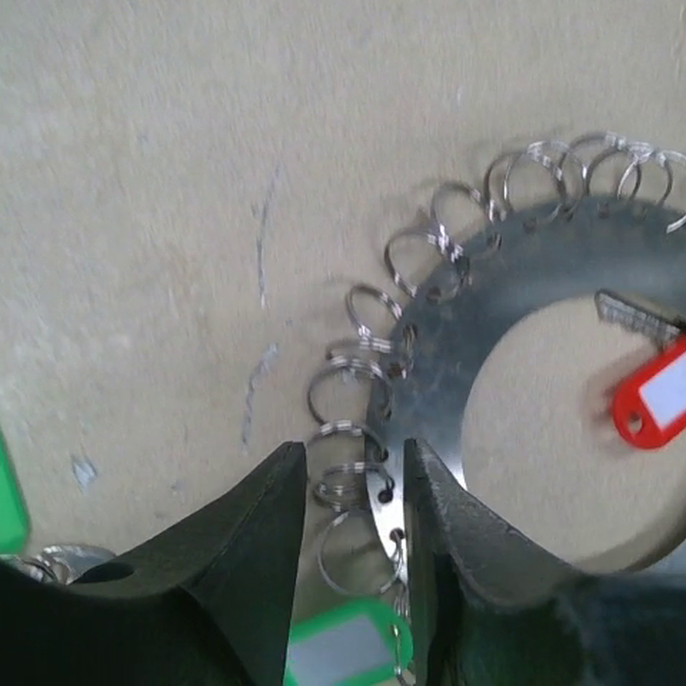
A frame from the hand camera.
**A vertical line starts at the photo's centre and slides sideways. To reach a side edge without ever crossing the red-tagged key at pixel (670, 392), which way should it slide, left or right?**
left

**Counting everything to the gripper's left as seen by the camera, is the red-tagged key at pixel (670, 392) one of the things counted?**
no

